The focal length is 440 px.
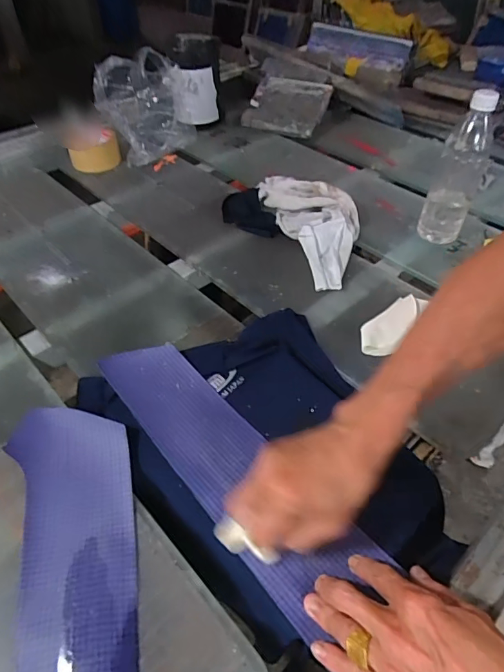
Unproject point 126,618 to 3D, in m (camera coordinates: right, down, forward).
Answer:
(-0.095, 0.215, 0.334)

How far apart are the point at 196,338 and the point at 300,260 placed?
0.209m

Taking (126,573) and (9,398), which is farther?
(9,398)

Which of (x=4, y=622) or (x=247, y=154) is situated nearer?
(x=4, y=622)

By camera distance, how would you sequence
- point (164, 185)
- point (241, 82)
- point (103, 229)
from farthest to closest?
point (241, 82) → point (164, 185) → point (103, 229)

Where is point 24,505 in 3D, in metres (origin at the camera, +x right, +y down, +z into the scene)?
(-0.203, 0.152, 0.395)

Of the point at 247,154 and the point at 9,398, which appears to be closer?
the point at 9,398

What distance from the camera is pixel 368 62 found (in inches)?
40.66

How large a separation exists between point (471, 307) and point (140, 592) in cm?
34.1

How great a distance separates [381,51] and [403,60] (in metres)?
0.074

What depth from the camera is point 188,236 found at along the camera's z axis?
0.676m

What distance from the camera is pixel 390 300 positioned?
58.6 cm

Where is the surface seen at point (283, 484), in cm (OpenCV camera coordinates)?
(2.2, 10.2, 30.3)

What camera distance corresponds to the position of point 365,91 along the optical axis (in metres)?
0.973

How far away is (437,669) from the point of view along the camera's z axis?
26.0 centimetres

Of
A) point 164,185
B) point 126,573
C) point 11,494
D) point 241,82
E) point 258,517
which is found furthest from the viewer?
point 241,82

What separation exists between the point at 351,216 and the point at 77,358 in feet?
1.447

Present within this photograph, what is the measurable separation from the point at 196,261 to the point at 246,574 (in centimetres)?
42.1

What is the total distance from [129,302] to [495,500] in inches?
43.27

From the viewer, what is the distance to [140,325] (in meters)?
0.550

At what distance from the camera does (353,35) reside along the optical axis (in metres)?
1.066

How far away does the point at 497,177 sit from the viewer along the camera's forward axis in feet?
2.530

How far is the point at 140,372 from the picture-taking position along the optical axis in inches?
19.24
